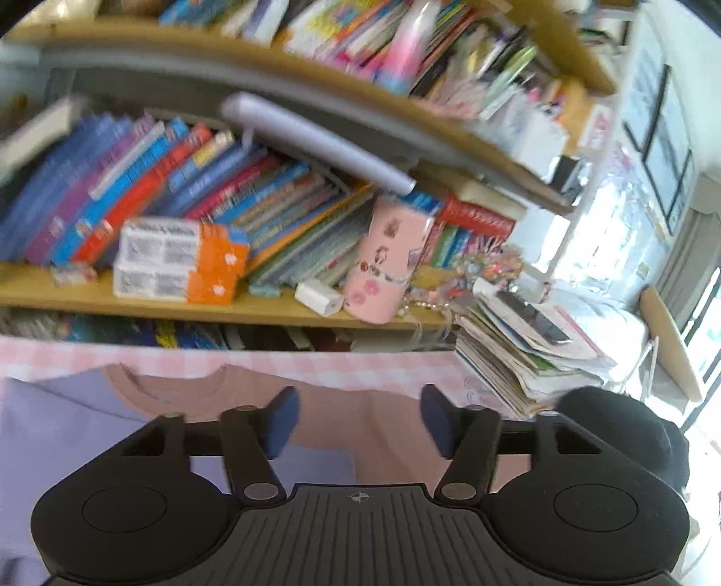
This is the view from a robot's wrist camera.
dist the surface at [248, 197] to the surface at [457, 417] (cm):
37
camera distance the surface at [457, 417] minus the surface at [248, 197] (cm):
-28
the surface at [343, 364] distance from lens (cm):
39
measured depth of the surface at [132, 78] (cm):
26
